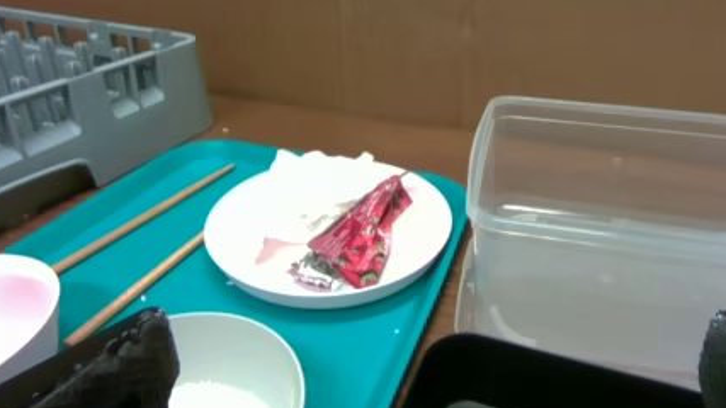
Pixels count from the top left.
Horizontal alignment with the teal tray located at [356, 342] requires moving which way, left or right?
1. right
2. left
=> 2
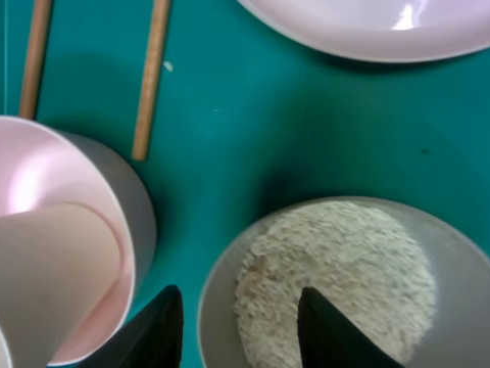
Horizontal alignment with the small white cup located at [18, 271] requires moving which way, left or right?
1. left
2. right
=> 1
